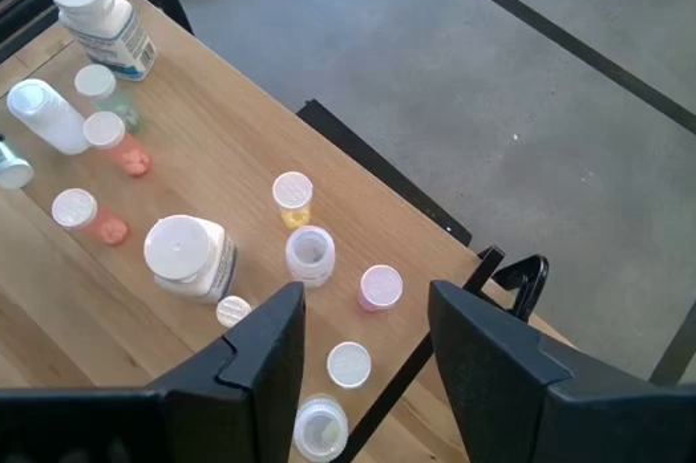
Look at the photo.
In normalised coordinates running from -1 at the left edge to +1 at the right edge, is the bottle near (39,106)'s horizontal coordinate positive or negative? negative
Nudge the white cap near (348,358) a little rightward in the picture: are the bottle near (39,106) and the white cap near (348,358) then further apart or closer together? further apart
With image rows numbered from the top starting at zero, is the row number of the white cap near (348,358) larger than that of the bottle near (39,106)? yes
